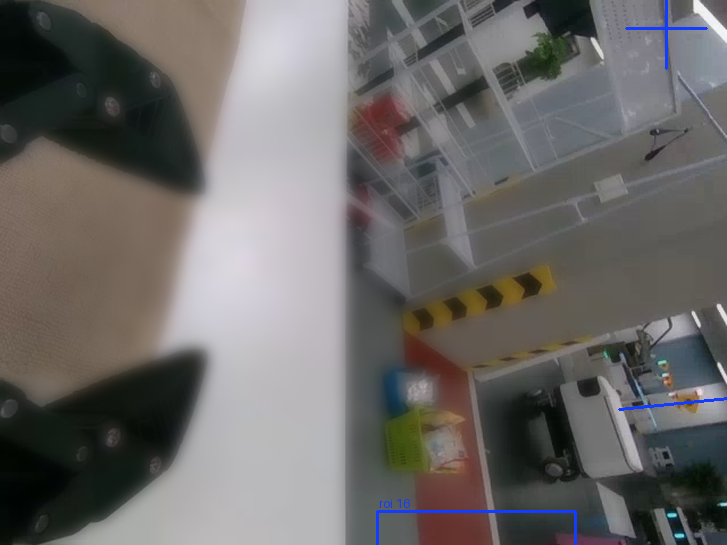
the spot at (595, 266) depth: 2.0 meters
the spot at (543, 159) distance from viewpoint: 2.3 meters
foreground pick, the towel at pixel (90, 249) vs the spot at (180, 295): The towel at pixel (90, 249)
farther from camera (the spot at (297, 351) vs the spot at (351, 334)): The spot at (351, 334)
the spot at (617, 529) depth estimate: 5.4 meters
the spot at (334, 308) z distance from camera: 0.4 meters
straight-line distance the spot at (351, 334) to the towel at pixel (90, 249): 1.7 meters
